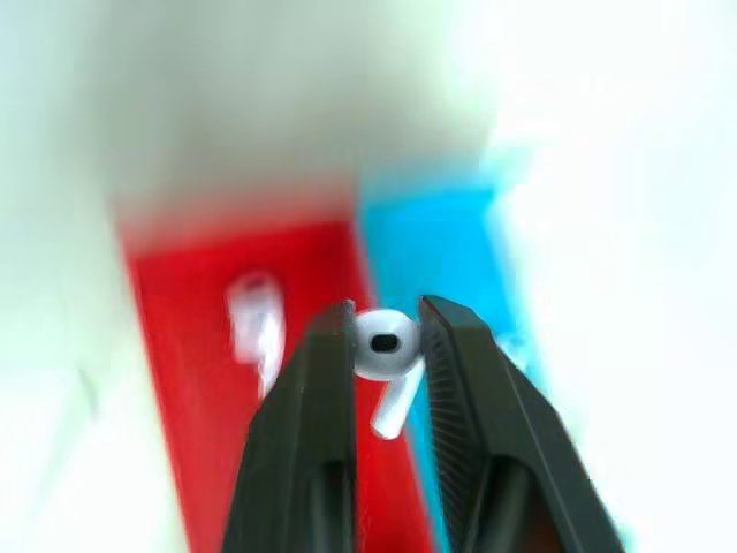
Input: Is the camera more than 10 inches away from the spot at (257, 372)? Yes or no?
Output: no
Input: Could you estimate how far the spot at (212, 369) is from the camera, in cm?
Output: 18.0
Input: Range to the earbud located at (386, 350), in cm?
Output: 9.9
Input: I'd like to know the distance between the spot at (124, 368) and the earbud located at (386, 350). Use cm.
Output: 13.3
